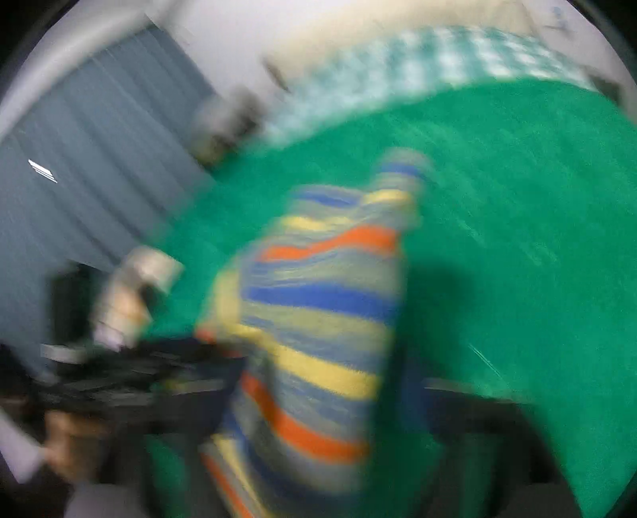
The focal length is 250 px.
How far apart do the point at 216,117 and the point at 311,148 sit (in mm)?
1607

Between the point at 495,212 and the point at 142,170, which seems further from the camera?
the point at 142,170

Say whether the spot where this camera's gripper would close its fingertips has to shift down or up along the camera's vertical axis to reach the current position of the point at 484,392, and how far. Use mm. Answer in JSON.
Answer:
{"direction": "down", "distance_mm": 45}

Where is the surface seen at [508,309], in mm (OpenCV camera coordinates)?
(144, 28, 151)

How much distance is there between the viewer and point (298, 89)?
1.223 metres

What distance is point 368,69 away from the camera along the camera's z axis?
863mm

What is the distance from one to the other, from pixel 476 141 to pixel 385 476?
0.426 m

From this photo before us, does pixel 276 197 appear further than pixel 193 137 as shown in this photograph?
No

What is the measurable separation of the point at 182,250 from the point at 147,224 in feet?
4.295

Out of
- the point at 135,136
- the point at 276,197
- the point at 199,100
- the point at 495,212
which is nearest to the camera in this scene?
the point at 495,212

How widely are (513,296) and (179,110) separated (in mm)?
2385

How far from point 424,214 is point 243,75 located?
222.4 centimetres

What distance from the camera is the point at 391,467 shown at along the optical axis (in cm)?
12.5

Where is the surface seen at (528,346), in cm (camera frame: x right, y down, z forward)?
(14.8, 5.4, 12.7)

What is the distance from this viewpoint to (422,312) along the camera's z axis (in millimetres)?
191

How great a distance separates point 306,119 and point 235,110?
1078 mm

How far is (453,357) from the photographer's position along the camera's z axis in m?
0.156

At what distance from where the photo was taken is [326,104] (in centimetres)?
98.1

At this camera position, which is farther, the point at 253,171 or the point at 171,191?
the point at 171,191

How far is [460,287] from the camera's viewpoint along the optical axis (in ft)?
0.607

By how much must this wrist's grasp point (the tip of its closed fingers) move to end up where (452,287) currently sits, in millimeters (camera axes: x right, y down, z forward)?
(109, -24, 60)

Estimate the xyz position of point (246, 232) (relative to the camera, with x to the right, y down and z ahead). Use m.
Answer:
(-0.148, -0.078, 0.458)

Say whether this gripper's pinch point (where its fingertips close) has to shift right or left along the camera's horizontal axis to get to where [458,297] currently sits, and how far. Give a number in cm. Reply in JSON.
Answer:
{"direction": "right", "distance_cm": 11.0}

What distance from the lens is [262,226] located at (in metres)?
0.440

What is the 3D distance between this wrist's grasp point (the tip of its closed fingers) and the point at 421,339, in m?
0.091

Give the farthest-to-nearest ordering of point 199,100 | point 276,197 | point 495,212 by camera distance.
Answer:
point 199,100 → point 276,197 → point 495,212

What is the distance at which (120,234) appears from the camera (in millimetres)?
1337
